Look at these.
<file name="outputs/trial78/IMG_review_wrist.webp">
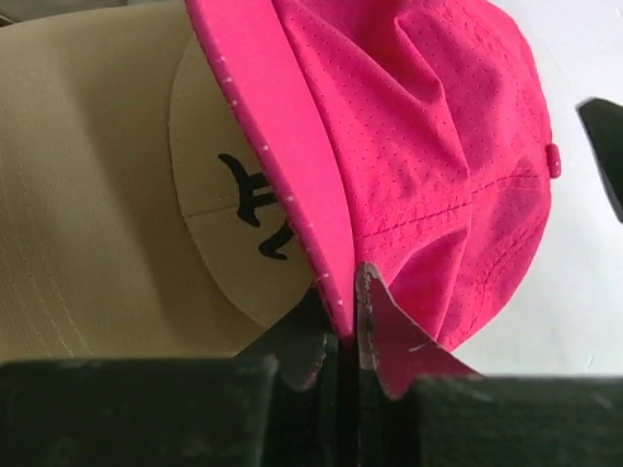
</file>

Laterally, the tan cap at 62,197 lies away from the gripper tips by 8.5 cm to the left.
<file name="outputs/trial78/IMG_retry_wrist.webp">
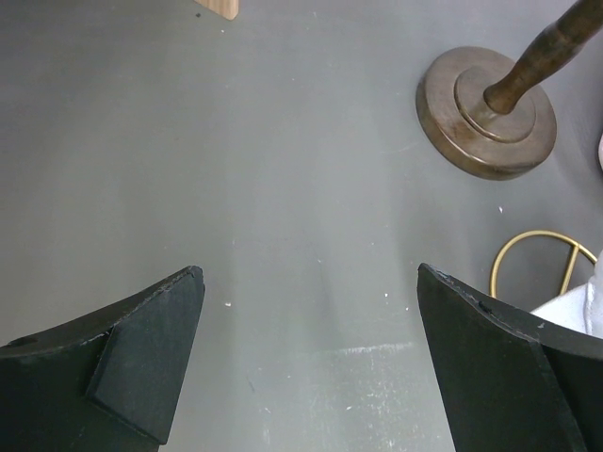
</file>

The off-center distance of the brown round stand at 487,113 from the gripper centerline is 17.8 cm to the right.
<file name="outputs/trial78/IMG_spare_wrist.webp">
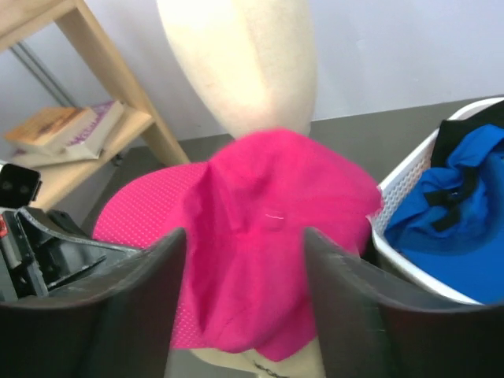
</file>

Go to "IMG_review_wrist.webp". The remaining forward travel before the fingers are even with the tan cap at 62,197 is 1.4 cm.
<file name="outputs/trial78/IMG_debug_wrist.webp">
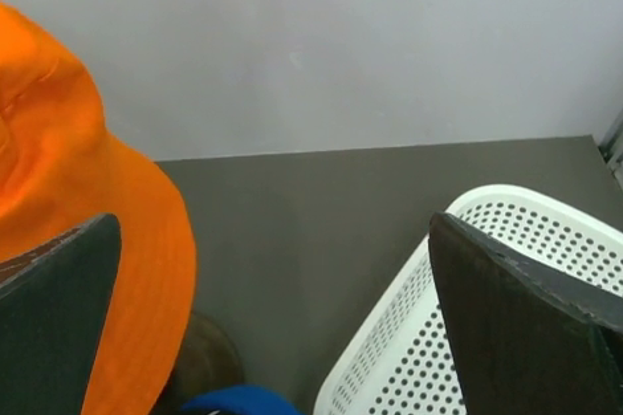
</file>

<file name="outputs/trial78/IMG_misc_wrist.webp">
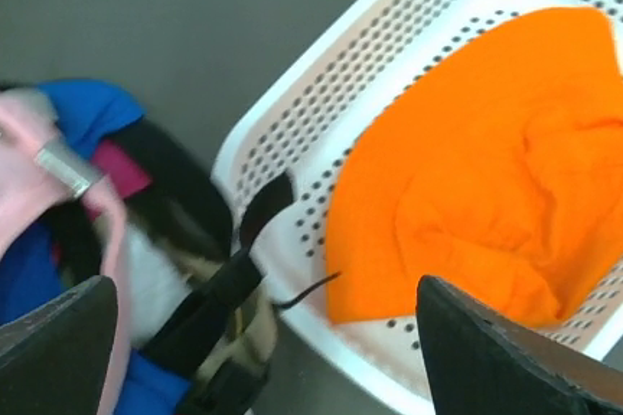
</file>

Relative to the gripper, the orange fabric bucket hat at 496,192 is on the right.
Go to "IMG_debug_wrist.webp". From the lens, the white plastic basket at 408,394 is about 51.2 cm away.
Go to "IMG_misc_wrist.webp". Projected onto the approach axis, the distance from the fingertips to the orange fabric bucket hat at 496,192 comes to 18.1 cm.
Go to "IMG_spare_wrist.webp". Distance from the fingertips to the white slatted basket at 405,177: 42.3 cm.
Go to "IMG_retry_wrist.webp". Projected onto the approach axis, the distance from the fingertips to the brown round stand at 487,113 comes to 24.3 cm.
